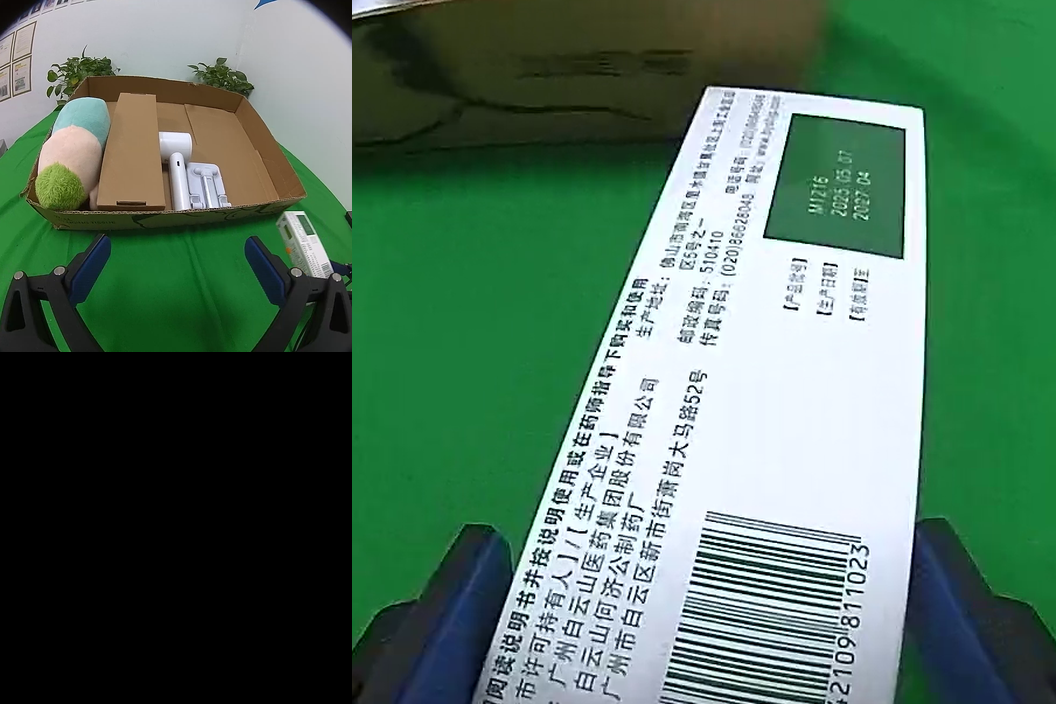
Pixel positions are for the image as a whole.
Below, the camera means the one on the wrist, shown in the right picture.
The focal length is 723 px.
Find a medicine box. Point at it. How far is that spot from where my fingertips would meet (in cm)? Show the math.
Where the fingertips would meet: at (706, 543), depth ~ 12.9 cm
Medicine box: at (738, 458), depth ~ 11.2 cm
Ahead = object depth - fingertip depth = 11.2 - 12.9 = -1.7 cm
Right of the fingertips ~ 0.5 cm
Down from the fingertips ~ -1.9 cm
Straight-line distance = sqrt(ahead**2 + right**2 + down**2) = sqrt((-1.7)**2 + 0.5**2 + (-1.9)**2) = 2.6 cm
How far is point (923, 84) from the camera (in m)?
0.254
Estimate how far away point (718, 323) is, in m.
0.128
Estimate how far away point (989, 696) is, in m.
0.074
